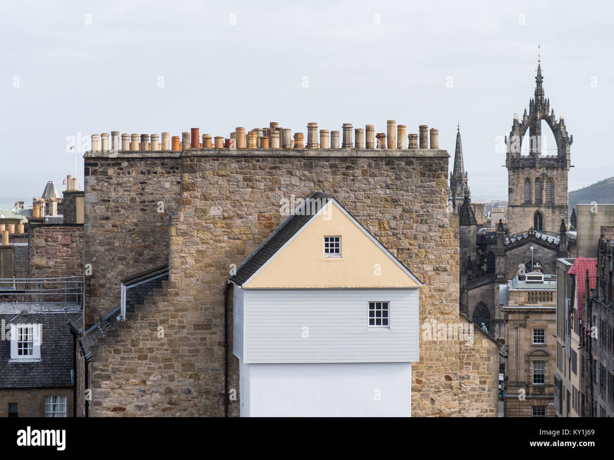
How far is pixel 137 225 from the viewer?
27.1 m

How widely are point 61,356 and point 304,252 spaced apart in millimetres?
11819

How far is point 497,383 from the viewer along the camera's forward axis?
75.0 ft

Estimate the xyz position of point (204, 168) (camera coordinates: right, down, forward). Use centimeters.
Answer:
(-235, -140, 2200)

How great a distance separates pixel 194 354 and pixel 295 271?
10.9 ft

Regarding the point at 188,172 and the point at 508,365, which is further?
the point at 508,365

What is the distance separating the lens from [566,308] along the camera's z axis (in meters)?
61.7

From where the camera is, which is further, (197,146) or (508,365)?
(508,365)

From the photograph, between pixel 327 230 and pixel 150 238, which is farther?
pixel 150 238

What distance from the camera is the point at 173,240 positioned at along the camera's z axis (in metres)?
21.8

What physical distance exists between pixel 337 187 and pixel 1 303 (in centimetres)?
1561

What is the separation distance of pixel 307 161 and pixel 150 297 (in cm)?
477

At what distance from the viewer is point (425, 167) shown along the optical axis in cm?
2275

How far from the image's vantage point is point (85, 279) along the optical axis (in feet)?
88.4

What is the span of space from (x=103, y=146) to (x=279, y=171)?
283 inches

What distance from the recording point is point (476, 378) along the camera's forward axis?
2279cm

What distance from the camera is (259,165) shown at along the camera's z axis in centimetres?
2226

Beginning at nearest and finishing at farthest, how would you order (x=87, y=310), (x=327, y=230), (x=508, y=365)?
(x=327, y=230) < (x=87, y=310) < (x=508, y=365)

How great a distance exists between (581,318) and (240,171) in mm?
36302

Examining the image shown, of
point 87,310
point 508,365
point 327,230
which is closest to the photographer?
point 327,230

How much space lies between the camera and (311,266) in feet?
67.9

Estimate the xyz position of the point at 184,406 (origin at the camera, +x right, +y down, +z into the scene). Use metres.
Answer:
(-2.79, 4.01, 21.87)

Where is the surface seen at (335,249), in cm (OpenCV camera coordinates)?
(63, 42, 2084)
